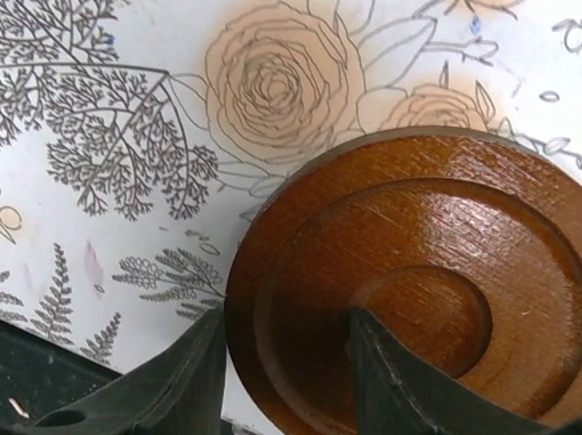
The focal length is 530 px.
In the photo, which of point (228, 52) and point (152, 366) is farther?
point (228, 52)

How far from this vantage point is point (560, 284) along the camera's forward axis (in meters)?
0.13

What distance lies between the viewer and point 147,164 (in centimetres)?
14.6

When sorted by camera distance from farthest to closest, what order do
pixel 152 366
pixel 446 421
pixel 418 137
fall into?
pixel 418 137 > pixel 152 366 > pixel 446 421

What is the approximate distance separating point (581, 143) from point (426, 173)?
1.60 inches

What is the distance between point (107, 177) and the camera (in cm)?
14.9

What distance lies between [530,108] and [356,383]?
0.08m

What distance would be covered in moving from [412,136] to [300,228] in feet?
0.12

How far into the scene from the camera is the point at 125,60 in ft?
0.45

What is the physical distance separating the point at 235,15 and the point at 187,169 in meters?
0.04

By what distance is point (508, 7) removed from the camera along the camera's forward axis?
0.12 m

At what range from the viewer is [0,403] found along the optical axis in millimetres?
187

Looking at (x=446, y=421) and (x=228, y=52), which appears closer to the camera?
(x=446, y=421)

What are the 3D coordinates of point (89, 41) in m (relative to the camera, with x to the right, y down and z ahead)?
(-0.051, -0.045, 0.136)

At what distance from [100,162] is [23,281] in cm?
5.1

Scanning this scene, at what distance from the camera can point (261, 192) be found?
144 millimetres

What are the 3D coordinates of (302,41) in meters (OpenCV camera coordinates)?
(0.003, -0.042, 0.130)

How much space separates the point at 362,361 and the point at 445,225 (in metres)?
0.04

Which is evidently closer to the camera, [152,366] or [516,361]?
[152,366]

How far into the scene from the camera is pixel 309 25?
0.421 ft

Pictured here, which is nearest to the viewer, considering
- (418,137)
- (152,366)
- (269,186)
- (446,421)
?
(446,421)

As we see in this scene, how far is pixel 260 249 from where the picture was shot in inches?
5.45

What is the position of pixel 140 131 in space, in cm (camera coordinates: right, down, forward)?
(-4.0, -2.3, 14.3)
